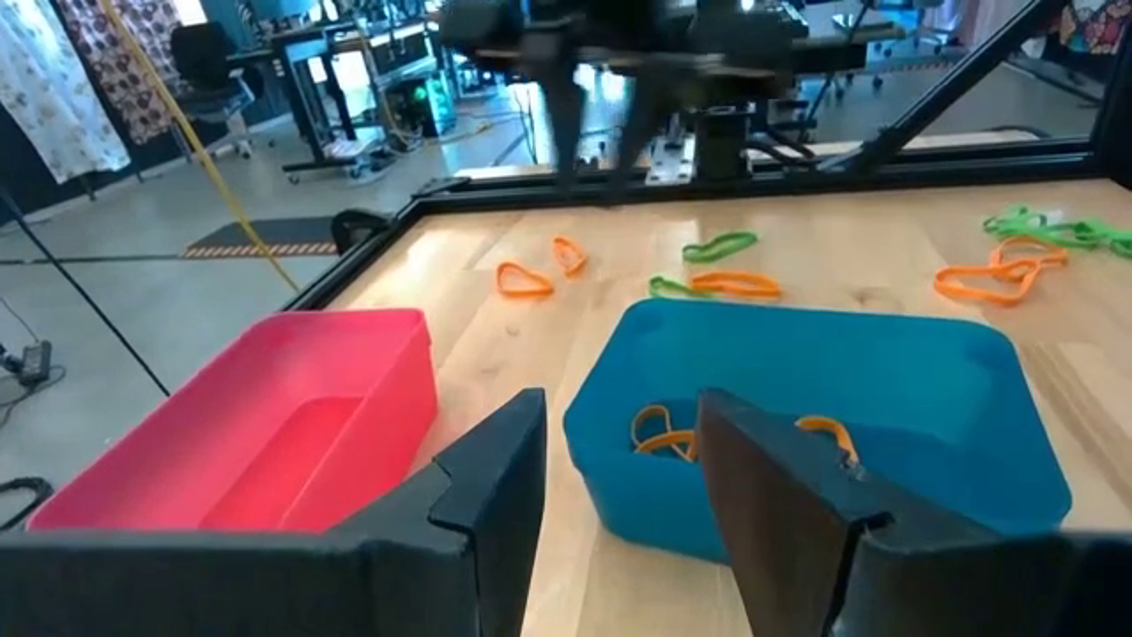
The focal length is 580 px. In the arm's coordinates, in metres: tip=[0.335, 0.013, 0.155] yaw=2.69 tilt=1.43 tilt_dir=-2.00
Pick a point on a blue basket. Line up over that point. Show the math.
Blue basket: pixel (917, 379)
Where the gripper would land: below the picture
Gap right in the picture ~ 0.153 m
Gap up in the picture ~ 0.159 m
Picture right, in the arm's axes = (cos(yaw), sin(yaw)) = (cos(2.69), sin(2.69)) = (-0.900, 0.436)
Picture up, in the arm's axes = (-sin(yaw), cos(yaw)) = (-0.436, -0.900)
Move = gap right * picture right + gap up * picture up = 0.153 * (-0.900, 0.436) + 0.159 * (-0.436, -0.900) = (-0.207, -0.076) m
Goal = tip + move = (0.335, 0.013) + (-0.207, -0.076) = (0.128, -0.063) m
Length of the move = sqrt((-0.207)**2 + (-0.076)**2) = 0.221 m
Lined up before the move (within 0.02 m)? 0.221 >= 0.02, so no
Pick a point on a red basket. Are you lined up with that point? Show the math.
Red basket: pixel (280, 441)
Where the gripper would land: below the picture
Gap right in the picture ~ -0.223 m
Gap up in the picture ~ 0.206 m
Picture right, in the arm's axes = (cos(yaw), sin(yaw)) = (cos(2.69), sin(2.69)) = (-0.900, 0.436)
Picture up, in the arm's axes = (-sin(yaw), cos(yaw)) = (-0.436, -0.900)
Move = gap right * picture right + gap up * picture up = -0.223 * (-0.900, 0.436) + 0.206 * (-0.436, -0.900) = (0.111, -0.283) m
Goal = tip + move = (0.335, 0.013) + (0.111, -0.283) = (0.446, -0.270) m
Length of the move = sqrt(0.111**2 + (-0.283)**2) = 0.304 m
Lined up (within 0.02 m)? 0.304 >= 0.02, so no
